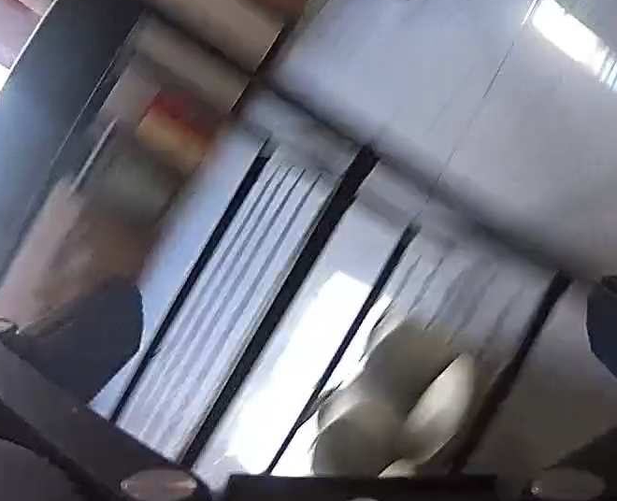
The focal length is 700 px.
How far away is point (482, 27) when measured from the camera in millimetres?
1083

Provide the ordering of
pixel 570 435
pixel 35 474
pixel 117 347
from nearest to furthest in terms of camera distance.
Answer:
pixel 35 474 → pixel 117 347 → pixel 570 435

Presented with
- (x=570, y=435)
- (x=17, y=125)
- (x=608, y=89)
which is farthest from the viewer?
(x=608, y=89)

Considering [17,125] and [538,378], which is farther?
[538,378]

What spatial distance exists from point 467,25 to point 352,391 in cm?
75.4

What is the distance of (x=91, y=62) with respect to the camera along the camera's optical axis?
0.431 metres

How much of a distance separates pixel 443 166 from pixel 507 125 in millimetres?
131

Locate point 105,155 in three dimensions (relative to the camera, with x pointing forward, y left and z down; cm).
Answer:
(317.1, 95.8, -42.2)

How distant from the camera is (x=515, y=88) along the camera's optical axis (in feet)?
2.906

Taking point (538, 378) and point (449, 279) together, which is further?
point (449, 279)

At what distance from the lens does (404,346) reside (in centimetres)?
61.2

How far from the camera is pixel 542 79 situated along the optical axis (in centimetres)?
82.9

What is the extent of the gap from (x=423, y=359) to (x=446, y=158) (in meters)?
0.449

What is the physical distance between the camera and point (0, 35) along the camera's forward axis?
2.965 metres

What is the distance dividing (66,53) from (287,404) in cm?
73.5

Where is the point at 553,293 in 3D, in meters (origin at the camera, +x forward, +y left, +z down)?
(0.554, -0.201, 0.039)

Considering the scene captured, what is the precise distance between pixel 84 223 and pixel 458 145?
2435 millimetres

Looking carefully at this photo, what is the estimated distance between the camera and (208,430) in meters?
0.491

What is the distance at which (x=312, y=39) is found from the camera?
2.302 meters

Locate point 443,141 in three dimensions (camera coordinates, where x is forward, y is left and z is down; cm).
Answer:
(100.9, -19.9, -15.9)

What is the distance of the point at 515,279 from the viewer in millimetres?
669

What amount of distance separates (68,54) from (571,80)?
589mm
